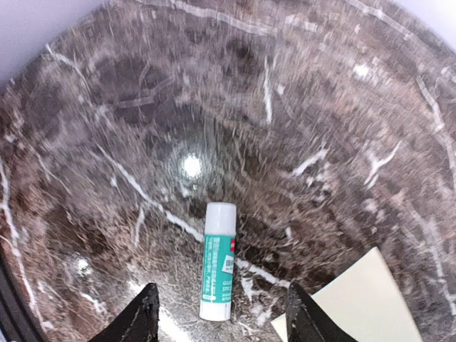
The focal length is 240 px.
Checking: how far is the green-and-white glue stick at pixel (216,260) from my camera right now in meters? Roughly is fine. Return JSON.
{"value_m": 0.17}
